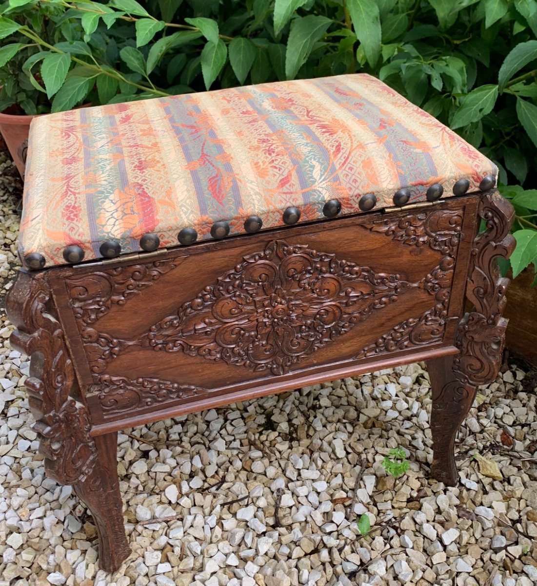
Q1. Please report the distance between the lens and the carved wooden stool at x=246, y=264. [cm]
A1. 93.5 centimetres

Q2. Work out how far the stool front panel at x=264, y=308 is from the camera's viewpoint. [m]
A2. 0.970 metres

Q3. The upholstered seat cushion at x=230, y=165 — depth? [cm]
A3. 93.1 centimetres

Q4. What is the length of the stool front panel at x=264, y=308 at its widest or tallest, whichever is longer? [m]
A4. 0.418 metres

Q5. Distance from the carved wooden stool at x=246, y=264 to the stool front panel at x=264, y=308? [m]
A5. 0.059 metres

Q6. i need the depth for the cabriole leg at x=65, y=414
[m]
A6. 0.940 metres

